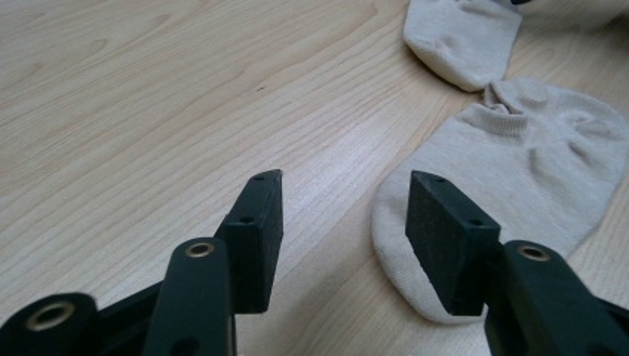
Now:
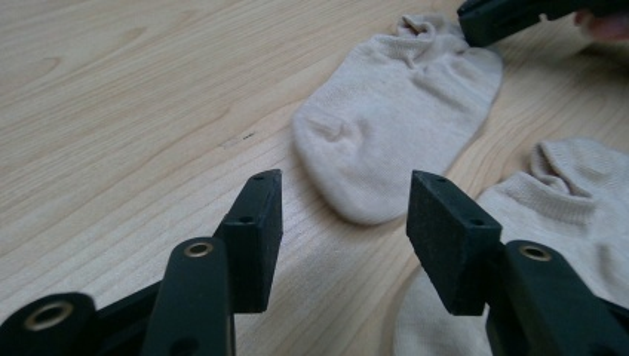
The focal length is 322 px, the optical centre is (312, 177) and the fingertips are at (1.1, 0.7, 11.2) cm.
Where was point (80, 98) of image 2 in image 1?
[127, 67]
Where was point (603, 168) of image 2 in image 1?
[538, 97]
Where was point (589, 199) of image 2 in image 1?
[521, 115]
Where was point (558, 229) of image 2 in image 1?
[501, 141]
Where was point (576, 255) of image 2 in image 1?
[512, 158]
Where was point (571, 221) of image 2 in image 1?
[510, 134]
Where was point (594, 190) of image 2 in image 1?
[529, 113]
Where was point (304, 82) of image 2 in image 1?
[304, 48]
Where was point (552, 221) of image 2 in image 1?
[497, 137]
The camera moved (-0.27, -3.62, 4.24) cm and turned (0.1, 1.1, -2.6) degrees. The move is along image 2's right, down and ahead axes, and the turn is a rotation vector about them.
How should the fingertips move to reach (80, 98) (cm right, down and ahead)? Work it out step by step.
Same point in image 1: (127, 67)
Lens distortion: small
Corrected for the turn = (127, 67) rotated by (-0.1, -1.1, 2.6) degrees = (124, 58)
Disparity in x = 124 − 80 = 44 px
Pixels from centre = 124 − 312 = -188 px
Depth = (focal length × move right − pixels from centre × move ahead) / disparity = (322 × (-0.27) − (-188) × 4.24) / 44 = (-86.94 − (-797.12)) / 44 = 710.18 / 44 = 16.1 cm
Right of the camera = (x − centre x) × depth / focal length = (80 − 312) × 16.1 / 322 = -11.6 cm
Down from the camera = (y − centre y) × depth / focal length = (98 − 177) × 16.1 / 322 = -4.0 cm
From the fingertips = (right, down, depth) − fingertips = (-11.6, -4.0, 16.1) − (1.1, 0.7, 11.2) = (-12.7, -4.7, 4.9) cm
Between the fingers? no
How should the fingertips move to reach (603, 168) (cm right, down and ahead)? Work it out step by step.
Same point in image 1: (538, 97)
Lens distortion: small
Corrected for the turn = (538, 97) rotated by (-0.1, -1.1, 2.6) degrees = (532, 109)
Disparity in x = 532 − 603 = -71 px
Pixels from centre = 532 − 312 = 220 px
Depth = (focal length × move right − pixels from centre × move ahead) / disparity = (322 × (-0.27) − 220 × 4.24) / (-71) = (-86.94 − 932.8) / (-71) = -1019.74 / (-71) = 14.4 cm
Right of the camera = (x − centre x) × depth / focal length = (603 − 312) × 14.4 / 322 = 13.0 cm
Down from the camera = (y − centre y) × depth / focal length = (168 − 177) × 14.4 / 322 = -0.4 cm
From the fingertips = (right, down, depth) − fingertips = (13.0, -0.4, 14.4) − (1.1, 0.7, 11.2) = (11.9, -1.1, 3.2) cm
Between the fingers? no
